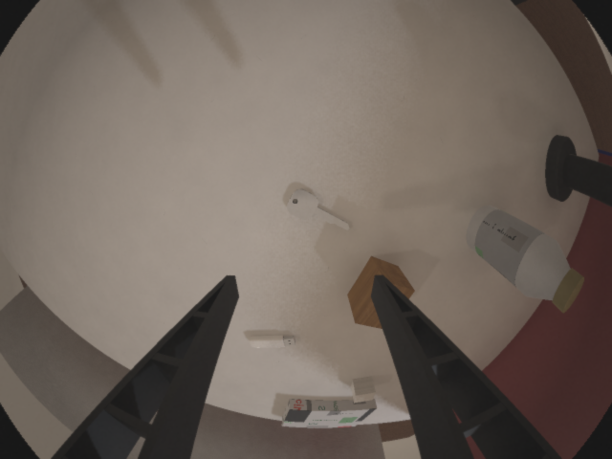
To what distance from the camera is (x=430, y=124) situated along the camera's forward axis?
141 millimetres

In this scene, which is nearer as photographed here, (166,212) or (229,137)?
(229,137)

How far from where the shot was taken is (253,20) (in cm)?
10.8

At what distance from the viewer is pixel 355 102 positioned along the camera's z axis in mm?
136

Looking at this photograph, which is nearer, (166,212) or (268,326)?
(166,212)

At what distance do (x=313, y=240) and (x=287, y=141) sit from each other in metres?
0.08

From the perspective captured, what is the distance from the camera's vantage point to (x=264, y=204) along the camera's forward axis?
0.17 m

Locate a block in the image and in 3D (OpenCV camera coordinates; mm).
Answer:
[363,290], at (48, 50, 173)

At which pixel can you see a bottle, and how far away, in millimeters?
(524, 256), 103 millimeters

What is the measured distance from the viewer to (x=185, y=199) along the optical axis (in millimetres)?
161

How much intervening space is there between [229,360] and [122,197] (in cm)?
23.4

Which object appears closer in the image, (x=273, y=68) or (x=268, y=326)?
(x=273, y=68)

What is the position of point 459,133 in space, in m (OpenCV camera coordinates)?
(0.131, -0.082, 0.142)

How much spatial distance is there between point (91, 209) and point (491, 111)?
42.6 centimetres

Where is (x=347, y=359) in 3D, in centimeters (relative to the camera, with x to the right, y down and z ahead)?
(5.3, 16.5, 24.2)

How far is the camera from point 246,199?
163 mm

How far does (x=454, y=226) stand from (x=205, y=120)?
0.23 meters

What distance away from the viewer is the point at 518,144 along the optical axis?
140 millimetres

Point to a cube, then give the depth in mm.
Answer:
(362,389), 245 mm

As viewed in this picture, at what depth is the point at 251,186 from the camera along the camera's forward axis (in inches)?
6.27

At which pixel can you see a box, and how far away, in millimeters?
(326, 413), 278 millimeters
